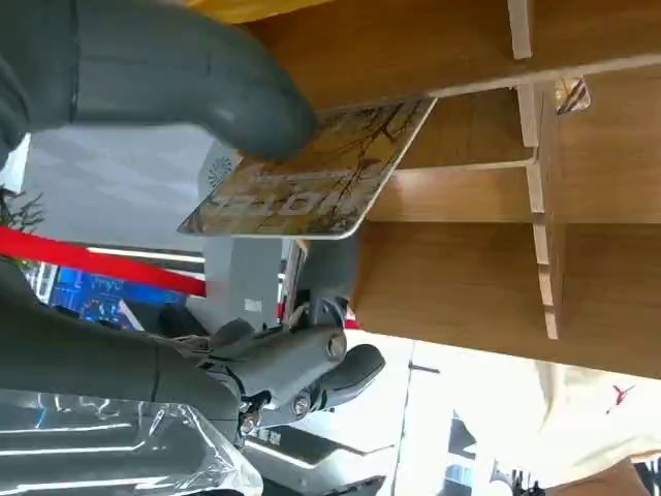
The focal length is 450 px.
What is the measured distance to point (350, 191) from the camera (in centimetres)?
10.2

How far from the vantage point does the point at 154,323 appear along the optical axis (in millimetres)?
1066

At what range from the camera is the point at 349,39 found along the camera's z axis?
140 mm

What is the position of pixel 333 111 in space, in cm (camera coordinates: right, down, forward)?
(0.0, -4.1, 13.5)

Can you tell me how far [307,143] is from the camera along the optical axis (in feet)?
0.421

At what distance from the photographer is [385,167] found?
10.3cm

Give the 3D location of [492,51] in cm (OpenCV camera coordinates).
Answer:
(3.9, -4.8, 11.3)

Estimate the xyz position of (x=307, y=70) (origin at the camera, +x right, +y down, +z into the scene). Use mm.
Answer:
(-8, -57, 145)

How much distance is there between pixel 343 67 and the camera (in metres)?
0.137

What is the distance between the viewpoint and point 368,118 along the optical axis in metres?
0.128

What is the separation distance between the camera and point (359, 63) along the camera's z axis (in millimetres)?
134

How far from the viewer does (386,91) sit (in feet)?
0.410
